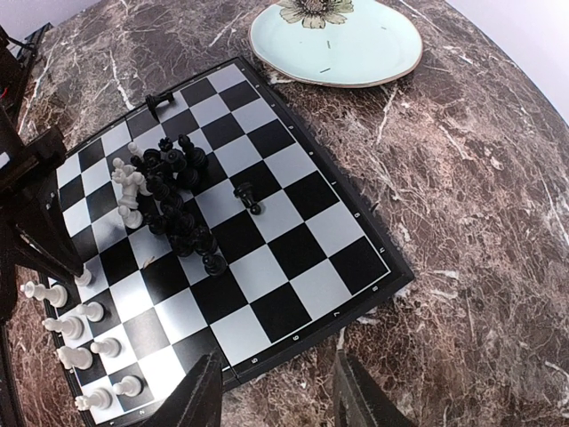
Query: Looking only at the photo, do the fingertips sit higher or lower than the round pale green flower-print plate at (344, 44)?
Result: The fingertips are lower in the photo.
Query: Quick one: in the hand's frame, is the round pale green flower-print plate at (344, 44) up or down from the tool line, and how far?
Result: Approximately 13.1cm up.
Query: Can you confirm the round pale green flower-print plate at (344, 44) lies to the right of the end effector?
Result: yes
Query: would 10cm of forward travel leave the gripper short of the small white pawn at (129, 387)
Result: no
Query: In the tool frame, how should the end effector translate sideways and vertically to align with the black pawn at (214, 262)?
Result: It's 4.4cm left and 3.3cm down.
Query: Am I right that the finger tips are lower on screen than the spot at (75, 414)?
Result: No.
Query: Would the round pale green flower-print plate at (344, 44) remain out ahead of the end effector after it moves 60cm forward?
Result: no
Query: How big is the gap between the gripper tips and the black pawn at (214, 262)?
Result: About 12.4cm straight-line.
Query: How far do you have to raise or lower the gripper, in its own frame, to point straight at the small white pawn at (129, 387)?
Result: Go 10.0cm down.
